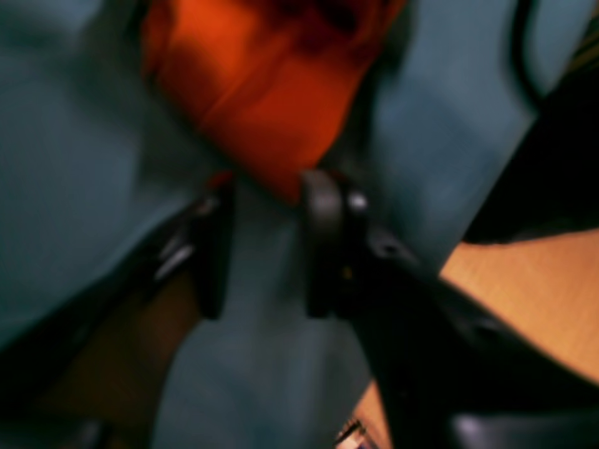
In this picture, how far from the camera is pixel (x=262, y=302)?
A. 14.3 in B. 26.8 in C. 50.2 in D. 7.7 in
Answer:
D.
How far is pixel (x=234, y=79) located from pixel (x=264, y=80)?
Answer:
0.6 in
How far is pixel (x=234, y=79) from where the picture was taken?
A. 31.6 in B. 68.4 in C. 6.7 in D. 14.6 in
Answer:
C.
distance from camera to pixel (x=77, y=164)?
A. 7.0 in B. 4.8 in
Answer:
A.
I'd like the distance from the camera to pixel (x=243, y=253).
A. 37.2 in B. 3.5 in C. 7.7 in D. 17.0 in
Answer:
C.
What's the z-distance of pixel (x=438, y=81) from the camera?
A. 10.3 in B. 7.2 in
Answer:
A.
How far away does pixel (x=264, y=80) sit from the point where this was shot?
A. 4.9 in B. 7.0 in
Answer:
B.
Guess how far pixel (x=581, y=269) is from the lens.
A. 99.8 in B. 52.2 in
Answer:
B.
